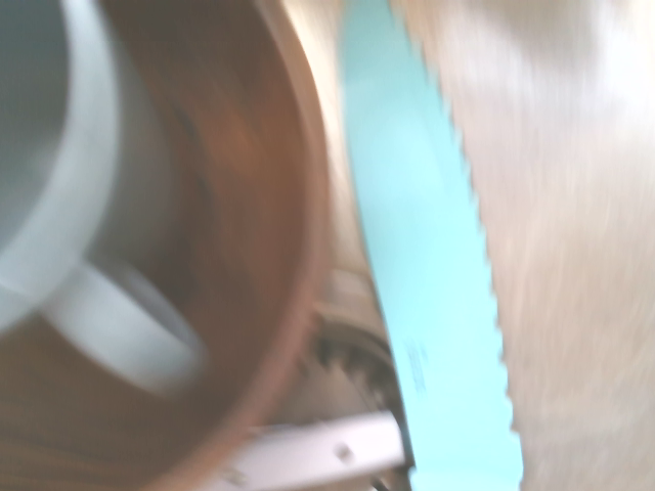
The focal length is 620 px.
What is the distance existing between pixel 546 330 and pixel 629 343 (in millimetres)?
27

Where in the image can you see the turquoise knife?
(430, 265)

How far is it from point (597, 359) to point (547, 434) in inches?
1.16

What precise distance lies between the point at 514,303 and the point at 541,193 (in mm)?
38

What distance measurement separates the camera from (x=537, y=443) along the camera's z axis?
204 mm

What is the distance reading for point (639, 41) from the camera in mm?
210

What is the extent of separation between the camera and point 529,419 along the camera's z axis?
205 mm

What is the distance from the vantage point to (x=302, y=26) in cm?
20.7

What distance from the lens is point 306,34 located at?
0.207 meters

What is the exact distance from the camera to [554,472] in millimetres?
204

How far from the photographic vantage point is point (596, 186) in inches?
8.21

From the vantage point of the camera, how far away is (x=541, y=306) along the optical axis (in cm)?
20.7

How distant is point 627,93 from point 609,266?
0.191 feet

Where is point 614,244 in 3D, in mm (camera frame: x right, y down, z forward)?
(95, 2, 208)

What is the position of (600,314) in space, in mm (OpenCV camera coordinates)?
(90, 25, 207)

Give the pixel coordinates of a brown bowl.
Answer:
[256, 256]
